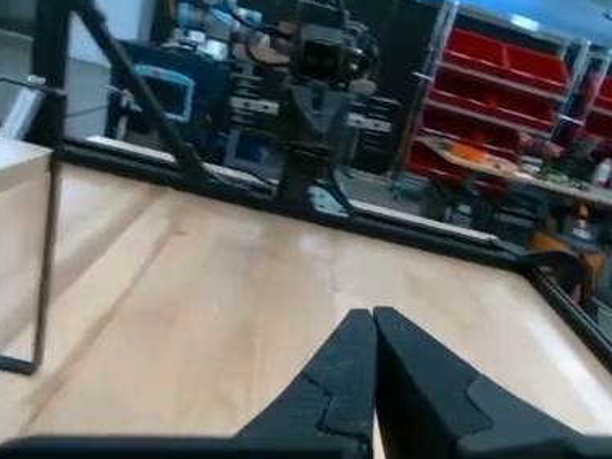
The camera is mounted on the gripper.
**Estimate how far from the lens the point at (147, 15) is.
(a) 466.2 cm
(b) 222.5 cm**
(a)

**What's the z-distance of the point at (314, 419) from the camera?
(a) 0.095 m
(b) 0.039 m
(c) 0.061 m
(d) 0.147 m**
(c)

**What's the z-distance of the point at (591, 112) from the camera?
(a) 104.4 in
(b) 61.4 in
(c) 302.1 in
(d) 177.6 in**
(d)

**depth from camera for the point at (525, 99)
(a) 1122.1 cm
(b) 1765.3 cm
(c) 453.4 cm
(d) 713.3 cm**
(c)

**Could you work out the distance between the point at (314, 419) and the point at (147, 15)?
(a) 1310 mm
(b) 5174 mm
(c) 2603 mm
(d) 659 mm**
(b)

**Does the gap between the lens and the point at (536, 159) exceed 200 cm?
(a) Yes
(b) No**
(a)

